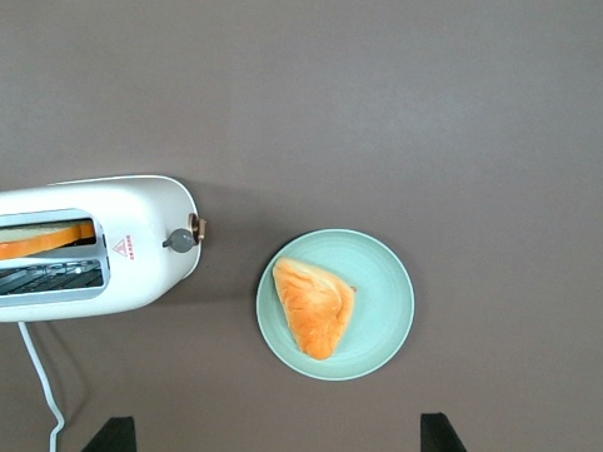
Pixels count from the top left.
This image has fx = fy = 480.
(1) Between the toaster button seen at (180, 238) and the spot at pixel (474, 53), which is nearer the lens?
Solution: toaster button seen at (180, 238)
(2) Between the spot at pixel (134, 64) and the spot at pixel (170, 249), which is nearer the lens?
Solution: spot at pixel (170, 249)
(3) Between the spot at pixel (170, 200) and the spot at pixel (13, 366), which is nearer the lens?
Solution: spot at pixel (170, 200)
(4) How far is the spot at pixel (204, 8) from me, looking through this camera? Give it in millimetres. Just the number.
Solution: 587
(5) Give the 3D distance separating the spot at pixel (204, 8) and the toaster button seen at (180, 238). Give it in millimetres. Just the number.
Solution: 293
